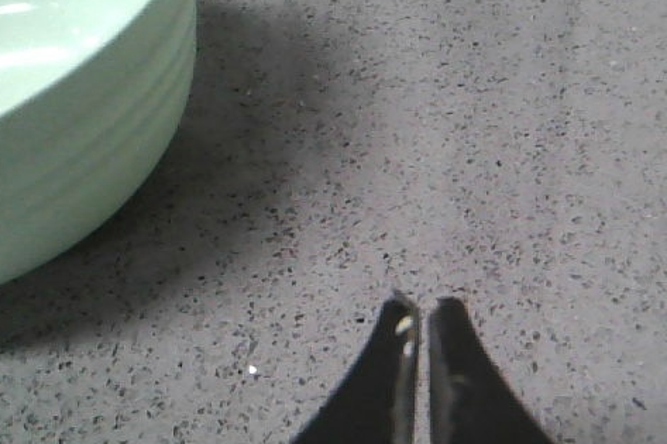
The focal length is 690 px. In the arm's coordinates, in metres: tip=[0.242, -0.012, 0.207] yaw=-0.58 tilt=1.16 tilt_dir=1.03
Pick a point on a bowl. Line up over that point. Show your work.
Bowl: at (52, 47)
Going straight down, the gripper lands: below the picture
Error right in the picture: about -0.170 m
Error up in the picture: about 0.201 m
Picture right, in the arm's axes = (cos(yaw), sin(yaw)) = (cos(-0.58), sin(-0.58)) = (0.836, -0.548)
Picture up, in the arm's axes = (-sin(yaw), cos(yaw)) = (0.548, 0.836)
Move = error right * picture right + error up * picture up = -0.170 * (0.836, -0.548) + 0.201 * (0.548, 0.836) = (-0.032, 0.261) m
Goal = tip + move = (0.242, -0.012) + (-0.032, 0.261) = (0.210, 0.249) m
Length of the move = sqrt((-0.032)^2 + 0.261^2) = 0.263 m
Lined up before moving (within 0.02 m)? 0.263 >= 0.02, so no
